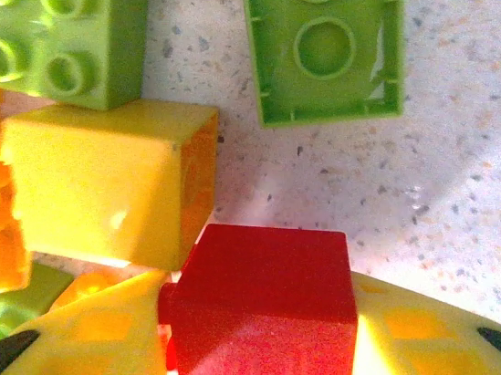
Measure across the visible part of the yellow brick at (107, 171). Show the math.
Physical size ≈ 3.5 cm
Edges: (103, 262), (111, 110)
Size in pixels = sqrt((111 - 103)^2 + (262 - 110)^2) = 152 px
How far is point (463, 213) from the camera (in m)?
0.096
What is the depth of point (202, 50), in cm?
9.3
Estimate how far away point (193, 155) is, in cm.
7.9
